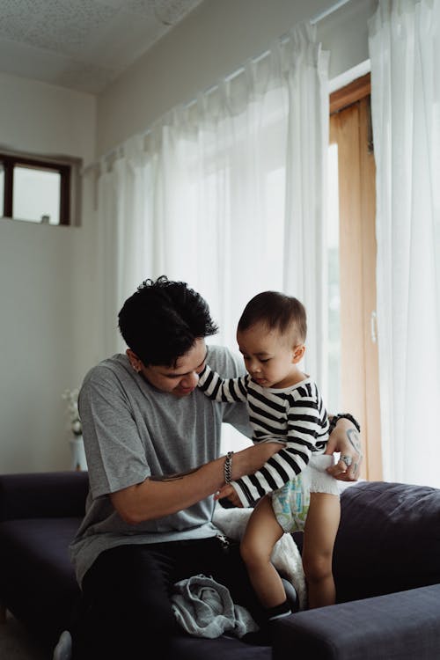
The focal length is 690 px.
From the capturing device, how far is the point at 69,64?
4332mm

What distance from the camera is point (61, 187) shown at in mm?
4781

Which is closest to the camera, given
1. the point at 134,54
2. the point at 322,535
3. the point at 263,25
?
the point at 322,535

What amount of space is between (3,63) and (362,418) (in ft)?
10.4

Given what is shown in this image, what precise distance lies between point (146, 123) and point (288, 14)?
55.6 inches

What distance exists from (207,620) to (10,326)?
3.17 metres

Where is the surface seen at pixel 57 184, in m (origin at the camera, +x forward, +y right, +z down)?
(4.76, -1.12, -1.01)

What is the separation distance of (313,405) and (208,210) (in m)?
1.96

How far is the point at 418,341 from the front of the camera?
2170 mm

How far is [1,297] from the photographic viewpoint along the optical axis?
437cm

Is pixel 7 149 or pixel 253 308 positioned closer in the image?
pixel 253 308

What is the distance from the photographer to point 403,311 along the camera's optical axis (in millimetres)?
2242

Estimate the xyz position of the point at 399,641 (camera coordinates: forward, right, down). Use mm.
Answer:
(1240, 324, 561)

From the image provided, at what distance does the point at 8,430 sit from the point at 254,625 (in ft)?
10.1

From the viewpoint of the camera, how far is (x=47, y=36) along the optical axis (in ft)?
12.9

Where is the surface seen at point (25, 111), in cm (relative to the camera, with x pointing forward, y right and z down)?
(455, -129, -145)

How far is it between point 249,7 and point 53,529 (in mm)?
2501

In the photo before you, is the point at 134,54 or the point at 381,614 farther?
the point at 134,54

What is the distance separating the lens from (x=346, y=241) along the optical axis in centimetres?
295

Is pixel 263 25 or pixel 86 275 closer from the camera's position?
pixel 263 25

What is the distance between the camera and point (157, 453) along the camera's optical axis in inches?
71.8

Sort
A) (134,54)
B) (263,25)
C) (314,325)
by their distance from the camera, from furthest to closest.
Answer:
(134,54)
(263,25)
(314,325)

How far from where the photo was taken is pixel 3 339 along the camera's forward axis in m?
4.36
